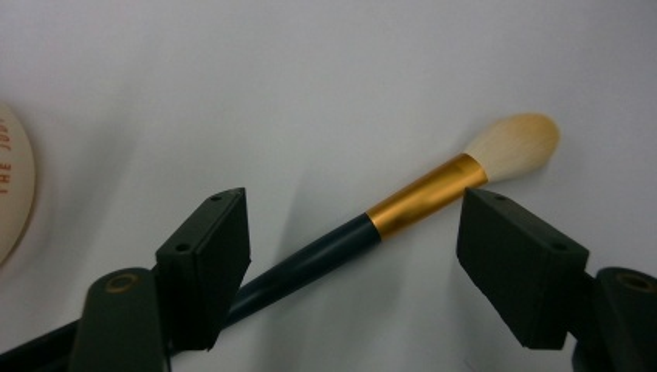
I want to know how far the point at (x=406, y=323) is from the camera.
0.125 meters

Find the distance between the makeup brush near (x=372, y=225) and the camera.
0.123 meters

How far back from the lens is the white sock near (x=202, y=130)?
I don't see the white sock anywhere in the frame.

